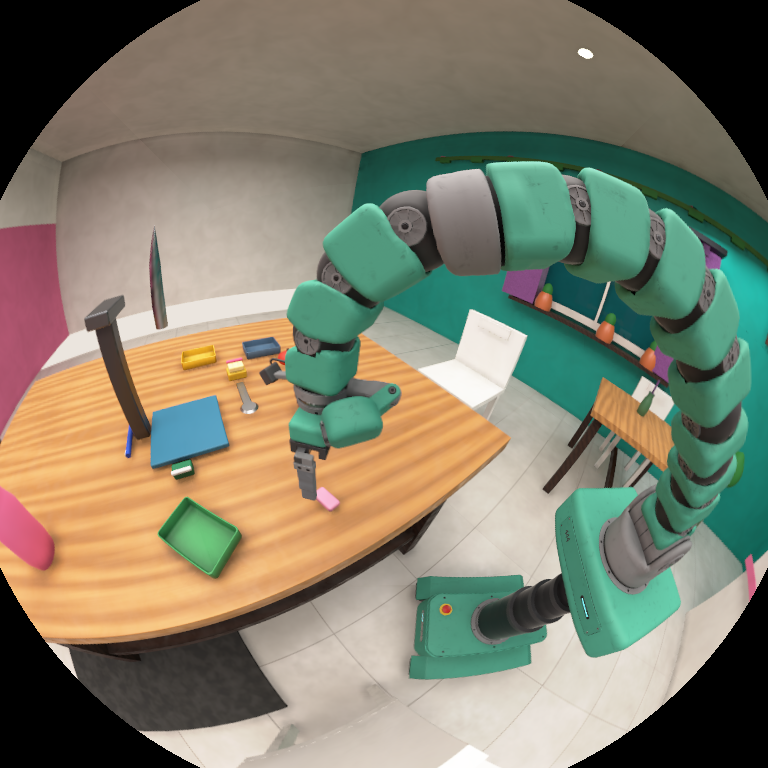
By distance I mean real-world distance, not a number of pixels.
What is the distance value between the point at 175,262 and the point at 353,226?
4.97 m

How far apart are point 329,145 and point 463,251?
5.75 m

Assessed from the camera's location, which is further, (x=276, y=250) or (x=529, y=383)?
(x=276, y=250)

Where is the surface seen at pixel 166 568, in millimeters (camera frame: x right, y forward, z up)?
(-357, 232, -303)

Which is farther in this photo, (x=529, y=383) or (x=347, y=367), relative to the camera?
(x=529, y=383)

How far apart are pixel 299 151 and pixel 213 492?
549.1 centimetres

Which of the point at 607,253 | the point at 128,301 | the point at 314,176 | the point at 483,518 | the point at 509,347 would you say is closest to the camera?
the point at 607,253

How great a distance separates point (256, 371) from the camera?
76.1 cm

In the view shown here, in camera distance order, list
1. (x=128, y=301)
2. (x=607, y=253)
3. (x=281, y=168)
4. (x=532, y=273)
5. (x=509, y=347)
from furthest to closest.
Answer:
(x=281, y=168) > (x=128, y=301) > (x=532, y=273) > (x=509, y=347) > (x=607, y=253)

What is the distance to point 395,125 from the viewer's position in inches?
95.52

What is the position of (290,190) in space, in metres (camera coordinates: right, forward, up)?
(-1.749, 3.620, 3.620)

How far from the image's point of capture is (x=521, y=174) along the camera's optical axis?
4.65 inches

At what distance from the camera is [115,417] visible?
1.433 feet

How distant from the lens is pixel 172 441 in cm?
43.3

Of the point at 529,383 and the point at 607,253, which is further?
the point at 529,383

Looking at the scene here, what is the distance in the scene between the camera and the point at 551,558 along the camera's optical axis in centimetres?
100.1

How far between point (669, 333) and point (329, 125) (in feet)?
15.91

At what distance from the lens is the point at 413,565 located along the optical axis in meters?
0.98

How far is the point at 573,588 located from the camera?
10.59 inches

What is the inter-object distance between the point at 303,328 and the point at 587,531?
0.57m

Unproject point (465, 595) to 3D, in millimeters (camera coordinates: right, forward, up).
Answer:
(301, 687, -781)

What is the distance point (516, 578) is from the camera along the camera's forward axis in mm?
819

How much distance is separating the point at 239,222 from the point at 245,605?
200.29 inches
